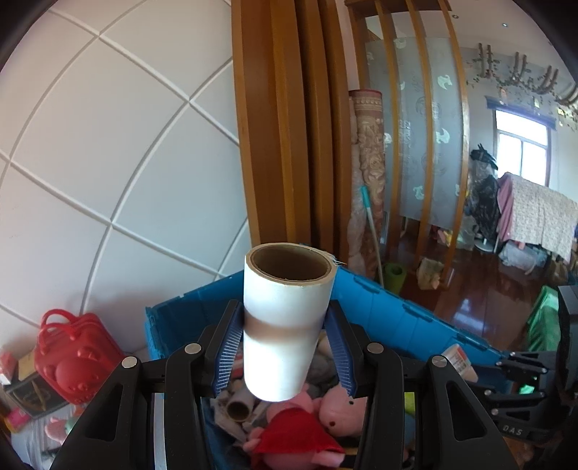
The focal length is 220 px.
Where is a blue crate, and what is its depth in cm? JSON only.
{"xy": [393, 311], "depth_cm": 36.5}
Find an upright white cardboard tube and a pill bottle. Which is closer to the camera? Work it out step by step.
Upright white cardboard tube: pixel (287, 318), depth ≈ 9.3 cm
Pill bottle: pixel (460, 362), depth ≈ 14.2 cm
Depths: 9.3 < 14.2
Closer to the camera: upright white cardboard tube
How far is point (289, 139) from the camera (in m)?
0.64
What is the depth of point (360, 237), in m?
1.12
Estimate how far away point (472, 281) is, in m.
1.96
